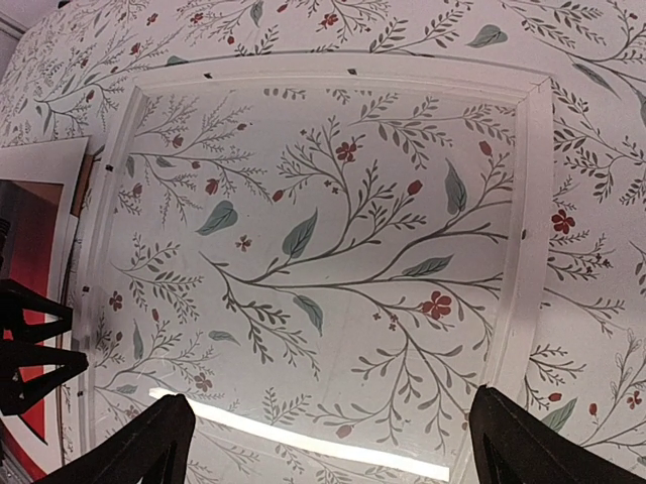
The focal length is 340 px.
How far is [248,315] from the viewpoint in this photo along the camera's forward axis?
0.212 meters

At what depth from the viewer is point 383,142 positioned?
0.661ft

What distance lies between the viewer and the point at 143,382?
23.0 cm

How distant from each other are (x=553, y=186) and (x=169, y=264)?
0.261 m

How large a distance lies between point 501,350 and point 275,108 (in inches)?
8.28

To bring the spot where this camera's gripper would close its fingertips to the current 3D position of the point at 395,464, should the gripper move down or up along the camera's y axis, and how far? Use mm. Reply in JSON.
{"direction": "down", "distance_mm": 83}

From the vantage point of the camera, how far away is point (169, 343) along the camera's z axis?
22.7cm

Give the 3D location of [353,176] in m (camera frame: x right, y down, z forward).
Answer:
(0.017, -0.038, 0.204)

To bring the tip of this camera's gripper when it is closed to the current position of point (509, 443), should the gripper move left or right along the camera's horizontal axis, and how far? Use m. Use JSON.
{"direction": "right", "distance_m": 0.048}

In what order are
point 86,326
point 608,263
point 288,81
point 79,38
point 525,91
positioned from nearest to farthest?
point 608,263 → point 525,91 → point 288,81 → point 86,326 → point 79,38

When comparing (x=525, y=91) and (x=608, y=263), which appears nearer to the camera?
(x=608, y=263)

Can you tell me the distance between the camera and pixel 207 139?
0.779 feet

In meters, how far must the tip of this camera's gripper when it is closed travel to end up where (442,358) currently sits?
0.107

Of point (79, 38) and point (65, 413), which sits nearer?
point (65, 413)

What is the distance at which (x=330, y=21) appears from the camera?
22.3 cm

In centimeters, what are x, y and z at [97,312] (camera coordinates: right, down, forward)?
(-19.9, 6.3, 25.2)

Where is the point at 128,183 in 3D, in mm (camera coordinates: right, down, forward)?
(-166, -48, 256)

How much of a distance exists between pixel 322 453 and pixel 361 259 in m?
0.125

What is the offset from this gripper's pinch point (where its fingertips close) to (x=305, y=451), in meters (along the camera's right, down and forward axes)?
(-0.014, 0.082, 0.098)

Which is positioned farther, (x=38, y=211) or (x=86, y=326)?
(x=38, y=211)

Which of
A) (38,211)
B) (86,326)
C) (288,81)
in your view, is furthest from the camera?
(38,211)

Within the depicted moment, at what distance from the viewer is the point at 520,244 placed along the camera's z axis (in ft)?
0.568

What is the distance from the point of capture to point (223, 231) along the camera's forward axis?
0.735 ft

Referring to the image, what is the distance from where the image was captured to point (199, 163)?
237 mm

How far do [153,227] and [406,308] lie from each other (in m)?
0.191

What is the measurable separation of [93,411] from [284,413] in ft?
0.668

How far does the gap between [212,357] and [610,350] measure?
0.837 feet
